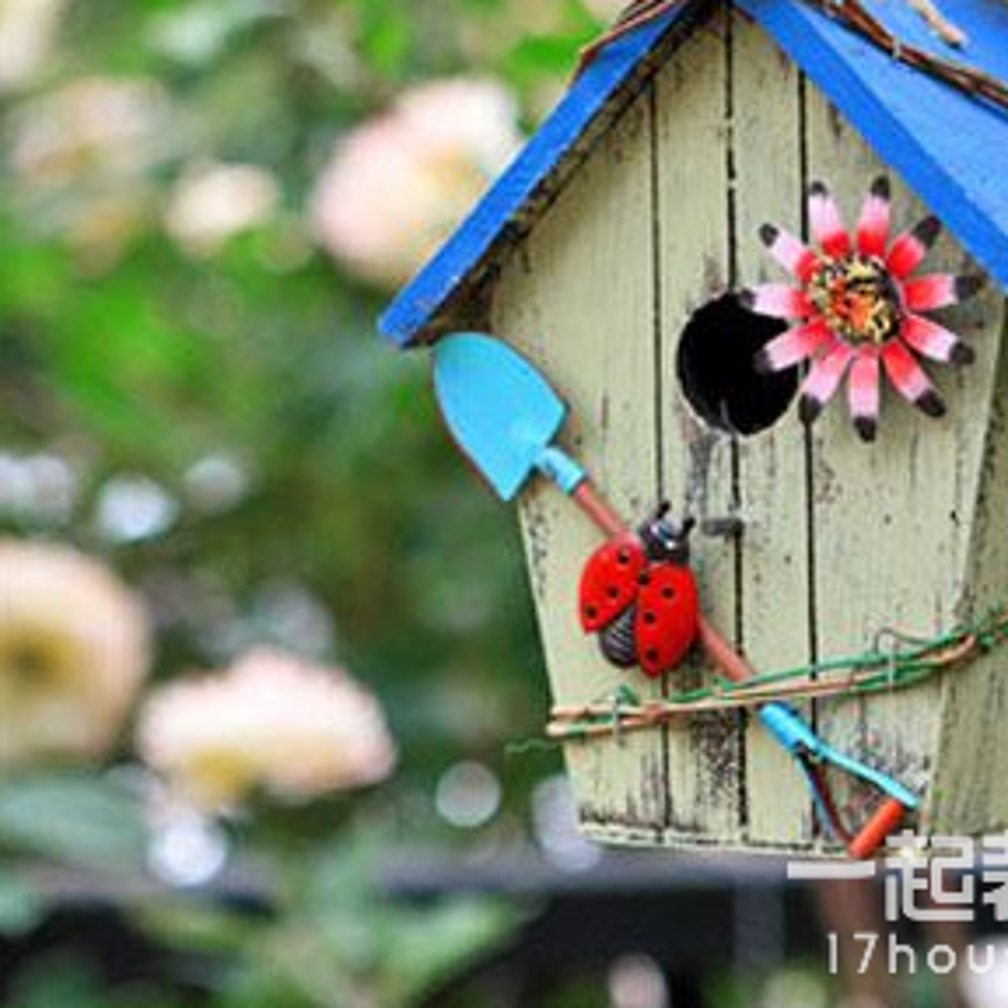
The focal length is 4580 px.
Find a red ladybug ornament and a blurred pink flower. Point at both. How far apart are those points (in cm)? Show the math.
Red ladybug ornament: at (642, 596), depth ≈ 96.7 cm
Blurred pink flower: at (264, 733), depth ≈ 137.1 cm
Offset across the image ≈ 13.8 cm
Depth offset = 137.1 - 96.7 = 40.4 cm
Total distance = sqrt(offset across the image^2 + depth offset^2) = sqrt(13.8^2 + 40.4^2) = 42.7 cm
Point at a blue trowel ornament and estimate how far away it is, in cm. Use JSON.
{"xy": [526, 446], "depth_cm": 100.7}
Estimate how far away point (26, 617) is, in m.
1.461
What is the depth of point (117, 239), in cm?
173.4
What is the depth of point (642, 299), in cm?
99.7
